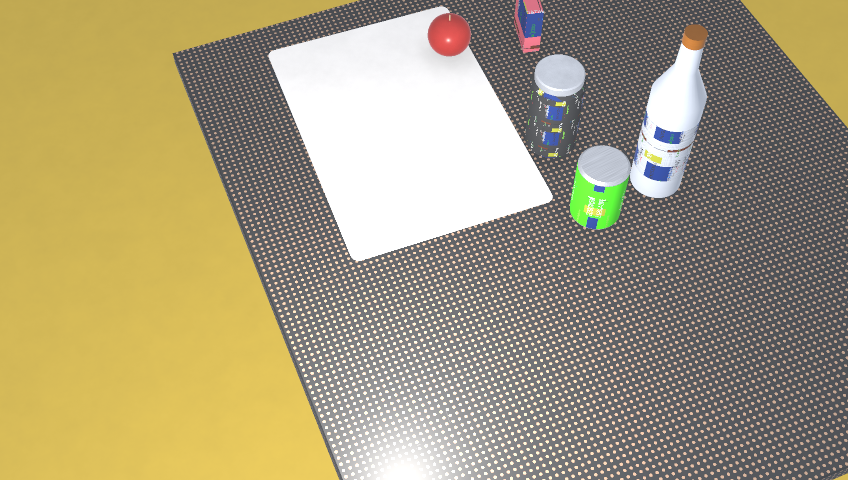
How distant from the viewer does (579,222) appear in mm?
1594

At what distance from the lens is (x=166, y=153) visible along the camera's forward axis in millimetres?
2499

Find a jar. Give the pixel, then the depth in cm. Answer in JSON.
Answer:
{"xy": [555, 106], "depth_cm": 157.2}

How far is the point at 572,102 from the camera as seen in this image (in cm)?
157.0

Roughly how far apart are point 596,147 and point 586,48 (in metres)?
0.325

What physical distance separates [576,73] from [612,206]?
198 millimetres

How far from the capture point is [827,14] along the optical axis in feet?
9.067

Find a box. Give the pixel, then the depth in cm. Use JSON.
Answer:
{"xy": [529, 24], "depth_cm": 175.1}

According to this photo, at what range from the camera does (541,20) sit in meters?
1.748

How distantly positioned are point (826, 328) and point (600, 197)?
35.6cm

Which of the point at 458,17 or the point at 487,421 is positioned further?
the point at 458,17

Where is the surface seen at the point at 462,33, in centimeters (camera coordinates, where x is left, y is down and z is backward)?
(-6.2, -33.1, -175.2)

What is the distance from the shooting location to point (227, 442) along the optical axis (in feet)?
6.853

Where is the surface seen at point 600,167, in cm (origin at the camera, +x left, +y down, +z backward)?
(-24.6, -10.1, -152.2)

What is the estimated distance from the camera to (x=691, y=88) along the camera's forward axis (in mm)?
1459

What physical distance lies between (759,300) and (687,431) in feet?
0.777

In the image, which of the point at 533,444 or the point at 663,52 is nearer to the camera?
the point at 533,444

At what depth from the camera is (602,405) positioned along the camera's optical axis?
56.44 inches

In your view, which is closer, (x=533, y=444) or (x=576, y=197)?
(x=533, y=444)
